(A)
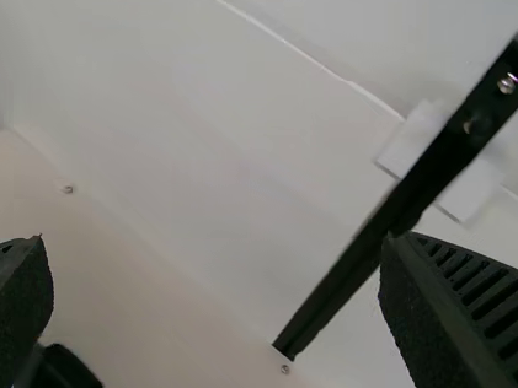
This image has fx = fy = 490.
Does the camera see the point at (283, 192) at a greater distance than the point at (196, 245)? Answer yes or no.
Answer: No.
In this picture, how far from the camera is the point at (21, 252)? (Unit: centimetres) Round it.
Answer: 10 cm.
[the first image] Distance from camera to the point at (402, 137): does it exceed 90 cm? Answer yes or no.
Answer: No.
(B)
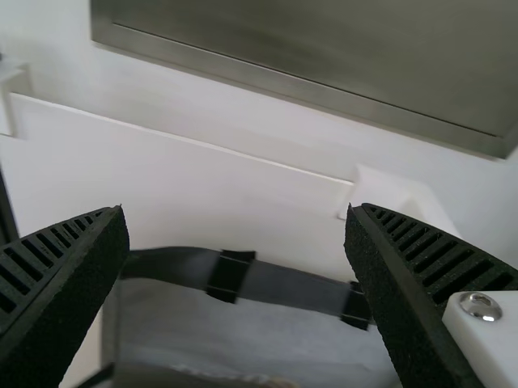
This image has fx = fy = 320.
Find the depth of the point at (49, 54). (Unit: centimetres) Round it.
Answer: 46 cm.
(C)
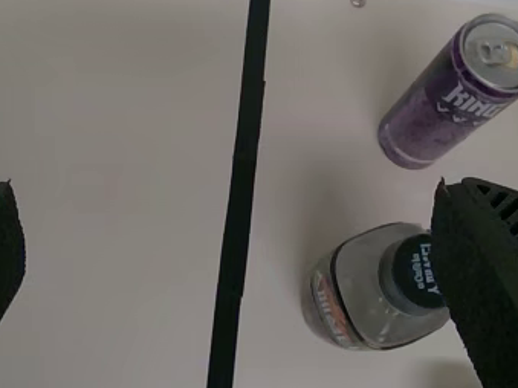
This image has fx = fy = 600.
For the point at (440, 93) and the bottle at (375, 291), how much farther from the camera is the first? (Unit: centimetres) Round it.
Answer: 6 cm.
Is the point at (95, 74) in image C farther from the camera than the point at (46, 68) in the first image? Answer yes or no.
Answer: No.
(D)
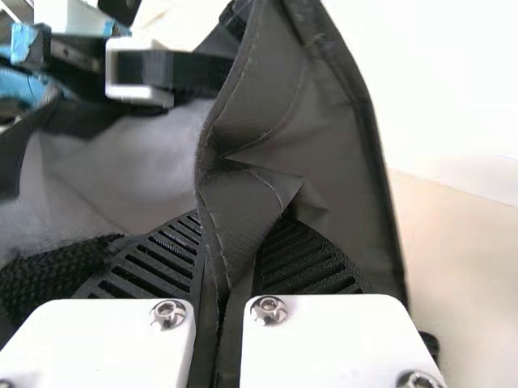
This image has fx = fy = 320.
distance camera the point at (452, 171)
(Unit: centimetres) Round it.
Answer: 43 cm.
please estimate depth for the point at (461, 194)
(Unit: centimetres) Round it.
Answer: 43 cm.
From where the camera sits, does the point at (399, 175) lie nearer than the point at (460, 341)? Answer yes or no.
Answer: No.
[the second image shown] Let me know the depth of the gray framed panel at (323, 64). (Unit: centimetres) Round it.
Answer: 45 cm.
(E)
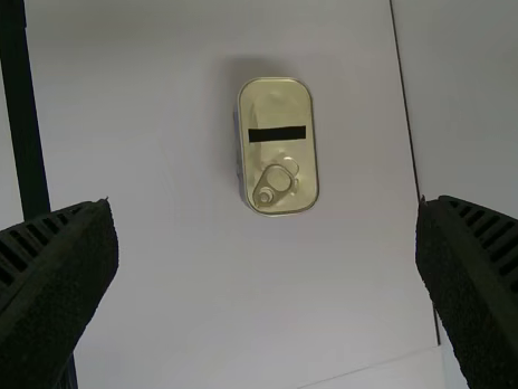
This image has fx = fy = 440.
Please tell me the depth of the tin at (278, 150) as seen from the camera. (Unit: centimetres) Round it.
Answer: 32 cm.
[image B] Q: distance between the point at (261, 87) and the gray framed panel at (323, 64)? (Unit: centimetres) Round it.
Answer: 9 cm.
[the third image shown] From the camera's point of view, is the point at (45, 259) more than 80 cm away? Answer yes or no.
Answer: No.
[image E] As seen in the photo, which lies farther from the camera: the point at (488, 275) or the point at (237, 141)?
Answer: The point at (237, 141).
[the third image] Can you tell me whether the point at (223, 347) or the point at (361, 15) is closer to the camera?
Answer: The point at (223, 347).
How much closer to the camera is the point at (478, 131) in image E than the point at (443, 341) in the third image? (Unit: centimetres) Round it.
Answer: 15 cm.
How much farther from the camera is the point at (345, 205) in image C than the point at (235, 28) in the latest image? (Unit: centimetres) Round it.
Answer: 12 cm.
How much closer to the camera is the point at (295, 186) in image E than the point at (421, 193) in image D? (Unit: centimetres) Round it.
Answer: 14 cm.
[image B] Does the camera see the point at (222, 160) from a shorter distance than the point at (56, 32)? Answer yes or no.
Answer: Yes.
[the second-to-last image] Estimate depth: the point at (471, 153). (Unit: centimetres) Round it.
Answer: 38 cm.
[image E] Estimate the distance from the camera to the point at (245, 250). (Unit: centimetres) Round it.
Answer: 36 cm.
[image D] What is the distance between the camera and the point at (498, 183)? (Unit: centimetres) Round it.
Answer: 38 cm.
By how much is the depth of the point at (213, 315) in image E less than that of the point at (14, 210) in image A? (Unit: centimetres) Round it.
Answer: 35 cm.
